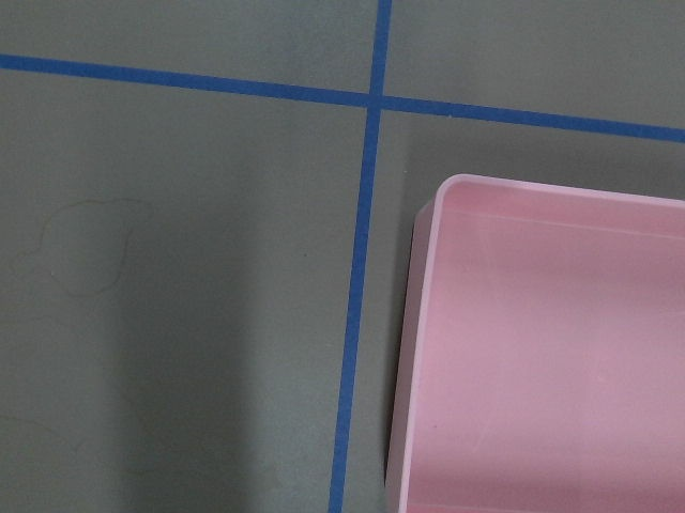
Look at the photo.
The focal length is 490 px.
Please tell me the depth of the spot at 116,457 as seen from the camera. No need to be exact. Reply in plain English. That's 0.36m.
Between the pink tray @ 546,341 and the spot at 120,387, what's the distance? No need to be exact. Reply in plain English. Close to 0.32m.
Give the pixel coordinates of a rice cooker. The camera can't see the rice cooker from here.
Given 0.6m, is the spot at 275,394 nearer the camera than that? Yes.
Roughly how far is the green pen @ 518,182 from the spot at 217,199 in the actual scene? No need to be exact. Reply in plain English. I can't find the green pen in this picture.
